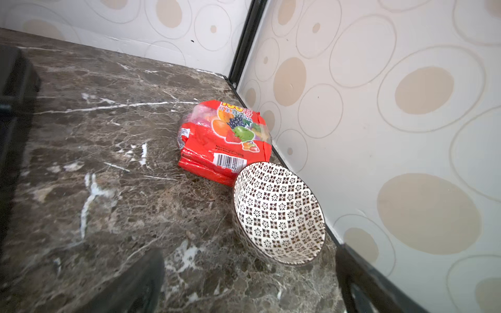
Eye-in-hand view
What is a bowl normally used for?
Holding or serving food.
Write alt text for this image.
A patterned bowl and a red fruit-themed packet on a dark marbled counter, seen from a gripper camera.
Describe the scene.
A bowl with a dark repeating pattern on a white interior sits tilted on a dark, marbled surface, with a red packet showing pictures of fruit behind it. The walls are pale with beige circles and outlined rings. Dark gripper fingers are partly visible at the bottom edge.
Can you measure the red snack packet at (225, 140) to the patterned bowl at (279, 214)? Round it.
13 centimeters
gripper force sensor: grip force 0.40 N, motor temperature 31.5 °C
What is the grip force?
0.40 N
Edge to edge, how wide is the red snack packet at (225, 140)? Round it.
14 centimeters
